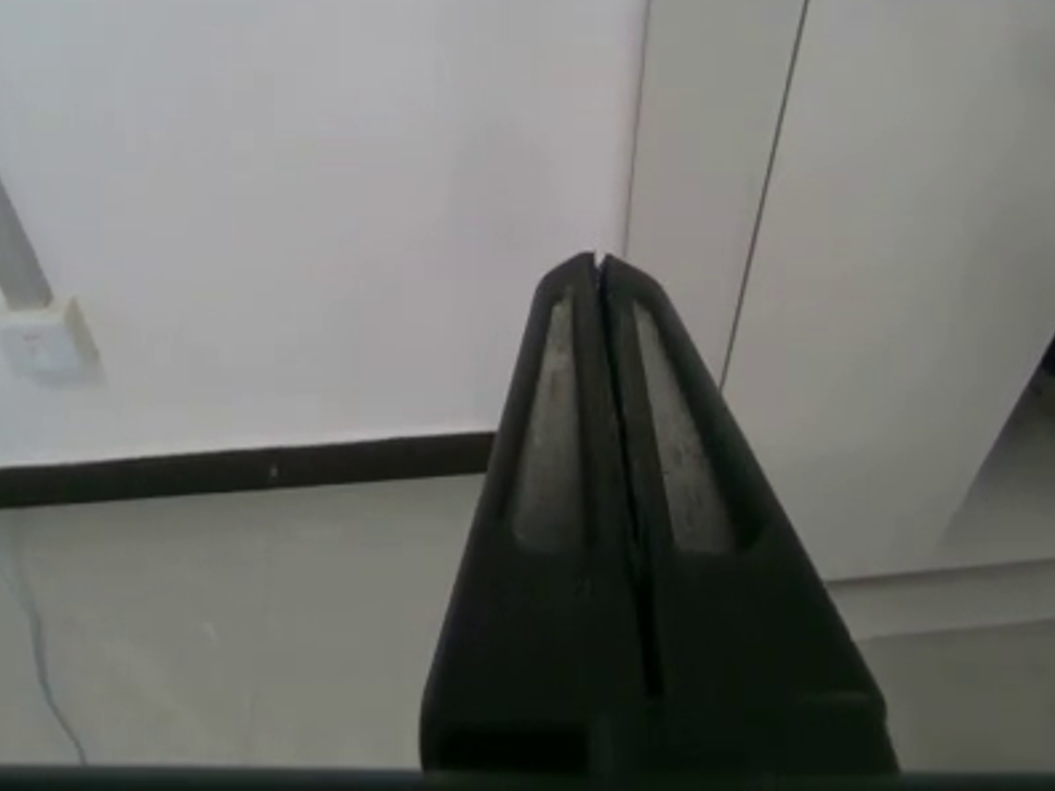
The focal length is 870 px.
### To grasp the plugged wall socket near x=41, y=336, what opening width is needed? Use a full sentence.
The real width of the plugged wall socket near x=41, y=336 is roughly 8.0 centimeters.

